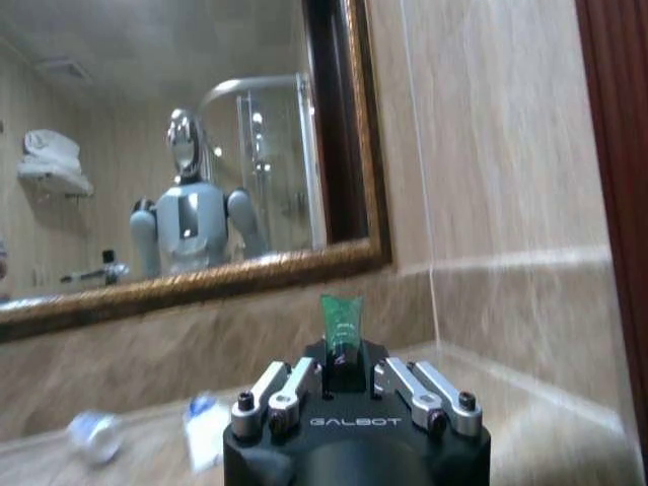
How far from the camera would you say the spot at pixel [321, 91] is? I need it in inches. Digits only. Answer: 70.0
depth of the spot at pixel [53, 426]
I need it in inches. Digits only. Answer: 22.1
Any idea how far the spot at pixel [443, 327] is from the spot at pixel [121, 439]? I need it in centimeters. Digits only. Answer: 56.7
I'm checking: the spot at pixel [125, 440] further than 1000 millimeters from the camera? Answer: No.
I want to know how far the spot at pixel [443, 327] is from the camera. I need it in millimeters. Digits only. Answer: 638
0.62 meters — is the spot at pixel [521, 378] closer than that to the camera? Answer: Yes.
